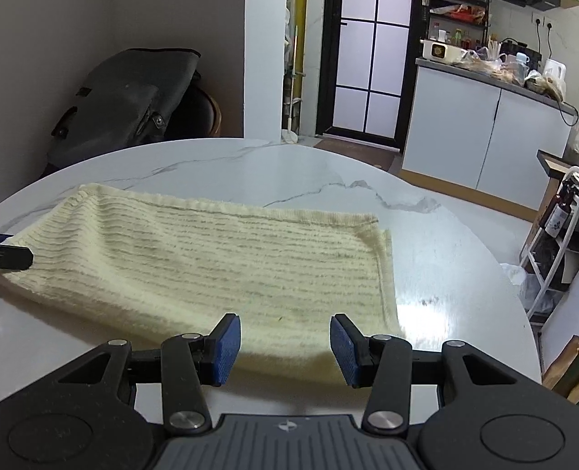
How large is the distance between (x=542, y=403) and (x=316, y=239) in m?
0.23

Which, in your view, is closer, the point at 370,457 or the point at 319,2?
the point at 370,457

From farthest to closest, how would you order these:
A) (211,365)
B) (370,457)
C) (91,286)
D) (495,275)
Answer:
(495,275) → (91,286) → (211,365) → (370,457)

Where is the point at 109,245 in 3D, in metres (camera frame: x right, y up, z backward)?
(-0.149, -0.008, -0.252)

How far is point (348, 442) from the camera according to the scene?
49mm

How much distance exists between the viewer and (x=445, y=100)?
1.64 meters

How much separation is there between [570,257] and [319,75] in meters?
2.08

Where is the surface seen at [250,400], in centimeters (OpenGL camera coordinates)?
(-2.0, -8.4, -15.6)

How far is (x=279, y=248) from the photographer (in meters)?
0.27

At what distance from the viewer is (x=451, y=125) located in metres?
1.70

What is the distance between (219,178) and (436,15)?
2168 millimetres

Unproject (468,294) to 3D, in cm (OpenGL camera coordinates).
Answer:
(13.9, -4.5, -23.3)

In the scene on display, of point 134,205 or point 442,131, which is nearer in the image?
point 134,205

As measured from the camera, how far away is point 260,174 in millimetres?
382

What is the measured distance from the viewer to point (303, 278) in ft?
0.78

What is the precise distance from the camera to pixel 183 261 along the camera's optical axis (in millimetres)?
243

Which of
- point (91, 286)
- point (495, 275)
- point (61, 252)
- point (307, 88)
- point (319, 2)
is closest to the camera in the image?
point (91, 286)

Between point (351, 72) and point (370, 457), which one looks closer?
point (370, 457)

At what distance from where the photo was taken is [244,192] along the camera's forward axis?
0.35m

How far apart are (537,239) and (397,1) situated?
72.14 inches

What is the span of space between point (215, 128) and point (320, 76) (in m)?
1.92

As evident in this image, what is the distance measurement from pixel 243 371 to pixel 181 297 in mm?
69

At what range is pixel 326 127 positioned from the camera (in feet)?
8.52
